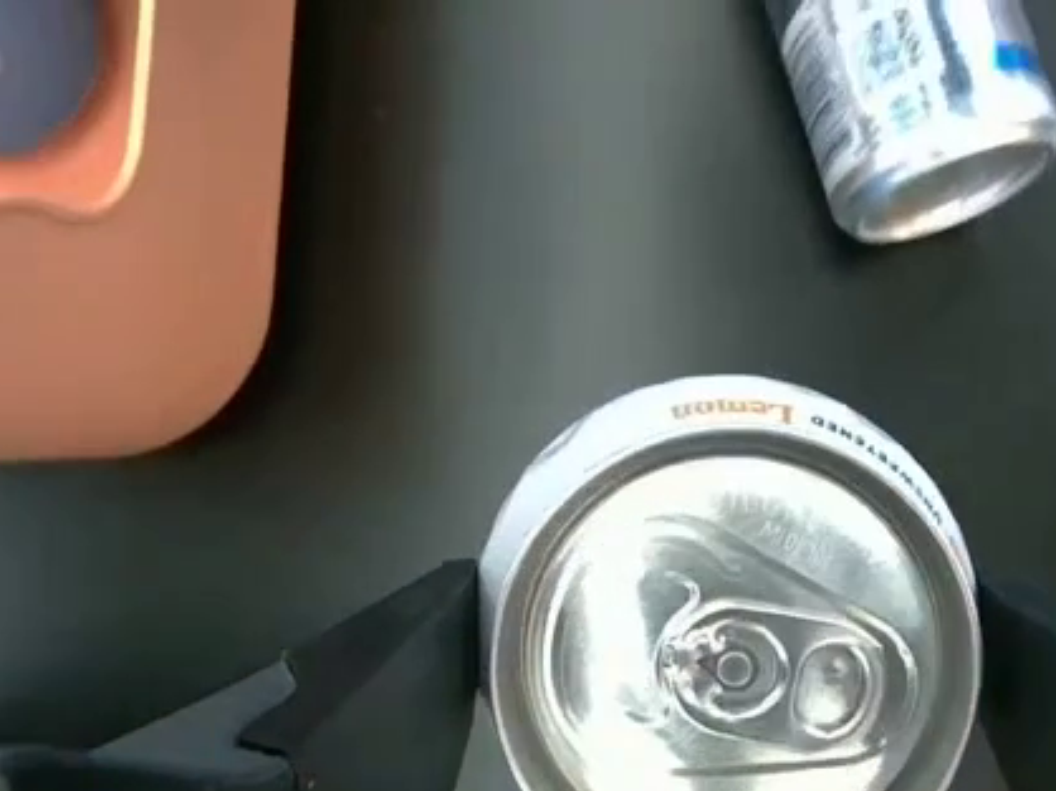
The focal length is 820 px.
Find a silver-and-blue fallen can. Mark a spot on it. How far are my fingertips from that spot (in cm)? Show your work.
Where the fingertips would meet: pixel (728, 606), depth ≈ 11.0 cm
Silver-and-blue fallen can: pixel (910, 114), depth ≈ 16.5 cm
Forward = object depth - fingertip depth = 16.5 - 11.0 = 5.5 cm
Right of the fingertips ≈ 4.2 cm
Down from the fingertips ≈ -8.9 cm
Total distance = sqrt(forward^2 + right^2 + down^2) = sqrt(5.5^2 + 4.2^2 + (-8.9)^2) = 11.3 cm
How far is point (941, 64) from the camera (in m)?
0.16
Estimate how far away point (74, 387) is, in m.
0.16
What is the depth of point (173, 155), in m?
0.16
